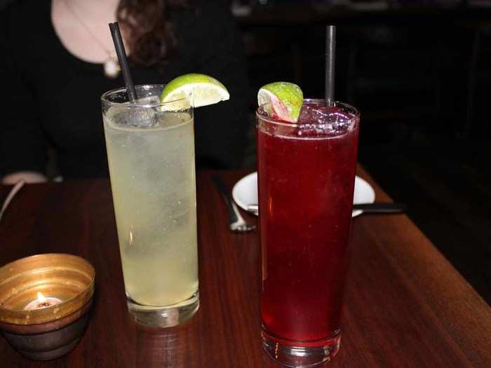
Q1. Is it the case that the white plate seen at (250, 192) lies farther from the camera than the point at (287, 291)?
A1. Yep.

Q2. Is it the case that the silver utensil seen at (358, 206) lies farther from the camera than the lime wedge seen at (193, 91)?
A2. Yep.

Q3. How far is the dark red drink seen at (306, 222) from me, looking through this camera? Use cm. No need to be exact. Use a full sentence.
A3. Along the camera's viewing axis, the dark red drink seen at (306, 222) is 54 cm out.

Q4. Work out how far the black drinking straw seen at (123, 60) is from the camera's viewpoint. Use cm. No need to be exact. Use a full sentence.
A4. Along the camera's viewing axis, the black drinking straw seen at (123, 60) is 56 cm out.

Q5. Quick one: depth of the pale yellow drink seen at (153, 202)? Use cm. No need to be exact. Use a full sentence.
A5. From the lens, the pale yellow drink seen at (153, 202) is about 57 cm away.

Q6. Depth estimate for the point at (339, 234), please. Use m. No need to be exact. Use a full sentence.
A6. The range from the camera to the point at (339, 234) is 0.55 m.

